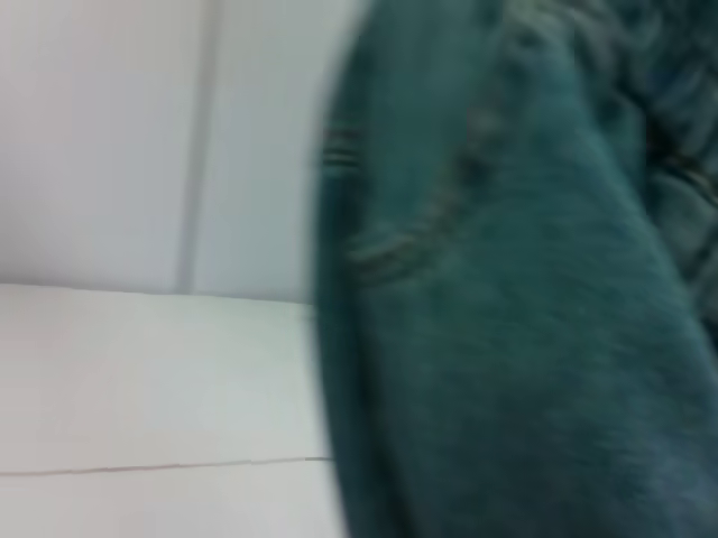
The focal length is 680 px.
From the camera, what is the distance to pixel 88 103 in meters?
0.94

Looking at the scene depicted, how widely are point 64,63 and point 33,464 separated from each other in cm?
67.9

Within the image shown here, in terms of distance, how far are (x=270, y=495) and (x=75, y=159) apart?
690mm

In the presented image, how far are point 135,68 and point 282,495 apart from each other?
74.3cm

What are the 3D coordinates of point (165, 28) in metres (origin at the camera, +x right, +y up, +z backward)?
(-0.263, 0.346, -0.974)

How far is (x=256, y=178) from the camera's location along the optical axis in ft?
3.54

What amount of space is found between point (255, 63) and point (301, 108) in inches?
3.95

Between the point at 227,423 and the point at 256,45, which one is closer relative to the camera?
the point at 227,423

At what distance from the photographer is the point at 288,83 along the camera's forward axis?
1085mm

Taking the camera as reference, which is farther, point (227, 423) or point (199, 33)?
point (199, 33)

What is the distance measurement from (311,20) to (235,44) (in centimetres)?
13.8

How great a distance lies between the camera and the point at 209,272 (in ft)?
3.47

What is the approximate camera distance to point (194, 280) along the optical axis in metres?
1.05

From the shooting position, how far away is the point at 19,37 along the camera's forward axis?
880 mm

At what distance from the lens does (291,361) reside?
73.2cm

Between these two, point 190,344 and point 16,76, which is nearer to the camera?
point 190,344

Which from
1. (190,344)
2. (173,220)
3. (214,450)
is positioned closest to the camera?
(214,450)

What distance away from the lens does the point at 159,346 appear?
701 mm

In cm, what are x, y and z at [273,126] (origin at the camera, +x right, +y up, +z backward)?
(-12.4, 23.3, -108.2)

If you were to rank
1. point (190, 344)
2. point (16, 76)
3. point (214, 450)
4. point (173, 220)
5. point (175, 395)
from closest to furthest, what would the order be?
point (214, 450), point (175, 395), point (190, 344), point (16, 76), point (173, 220)

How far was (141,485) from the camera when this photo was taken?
38.7 centimetres

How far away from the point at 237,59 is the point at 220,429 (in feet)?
2.30

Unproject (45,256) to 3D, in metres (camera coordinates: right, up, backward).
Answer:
(-0.413, 0.023, -0.931)
